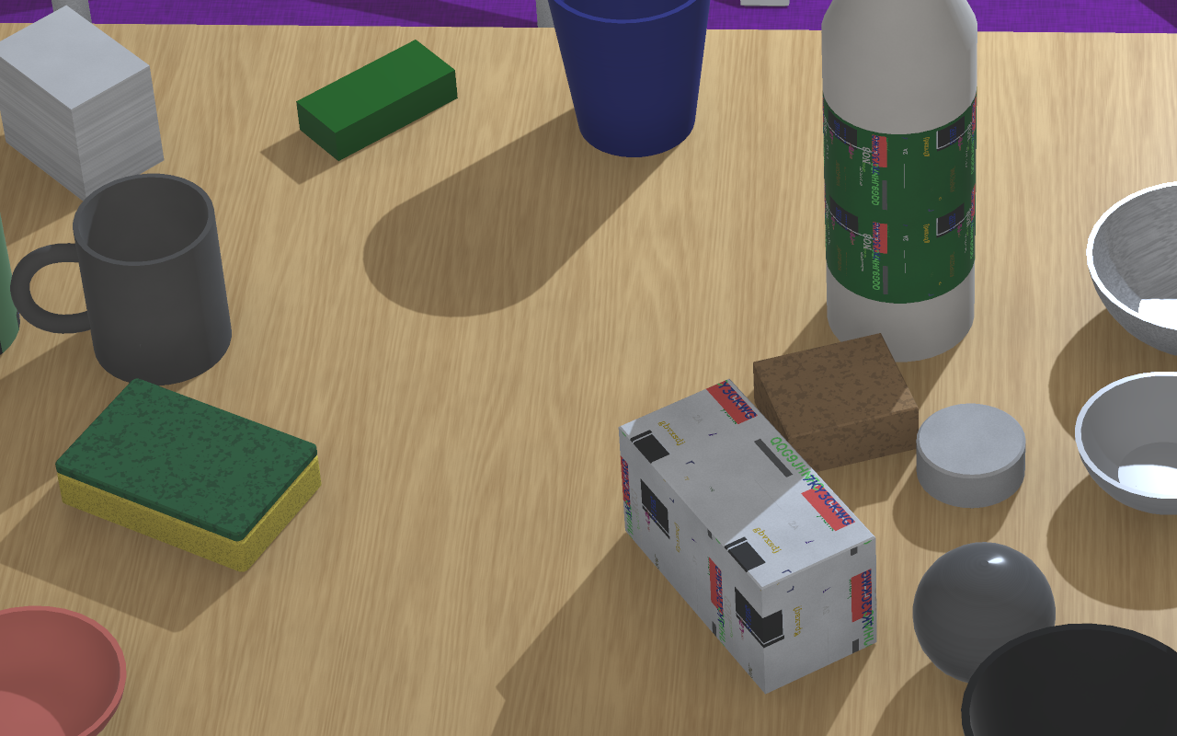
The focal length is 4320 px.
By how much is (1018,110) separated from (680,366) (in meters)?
0.270

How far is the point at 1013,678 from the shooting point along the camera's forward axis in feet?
5.109

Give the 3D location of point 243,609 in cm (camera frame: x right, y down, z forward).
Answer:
(-16.8, 11.7, 209.6)

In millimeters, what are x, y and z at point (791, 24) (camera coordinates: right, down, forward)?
(164, -277, 3485)

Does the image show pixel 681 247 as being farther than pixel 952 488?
Yes

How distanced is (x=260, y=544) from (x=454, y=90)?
362mm

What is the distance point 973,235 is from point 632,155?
0.234m

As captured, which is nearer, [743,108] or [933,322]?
[933,322]

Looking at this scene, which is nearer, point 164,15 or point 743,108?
point 743,108

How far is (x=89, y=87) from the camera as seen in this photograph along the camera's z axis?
229.7 centimetres

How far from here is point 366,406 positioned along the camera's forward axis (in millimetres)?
2199

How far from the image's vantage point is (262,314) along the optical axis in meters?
2.255

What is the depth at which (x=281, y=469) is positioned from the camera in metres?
2.127

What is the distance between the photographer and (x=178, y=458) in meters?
2.137

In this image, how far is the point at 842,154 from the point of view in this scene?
6.980 feet

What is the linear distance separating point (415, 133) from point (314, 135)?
5.5cm

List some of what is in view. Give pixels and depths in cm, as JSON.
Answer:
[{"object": "sponge", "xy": [188, 474], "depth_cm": 212.8}, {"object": "block", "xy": [77, 103], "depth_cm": 228.8}]

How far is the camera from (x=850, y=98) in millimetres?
2099
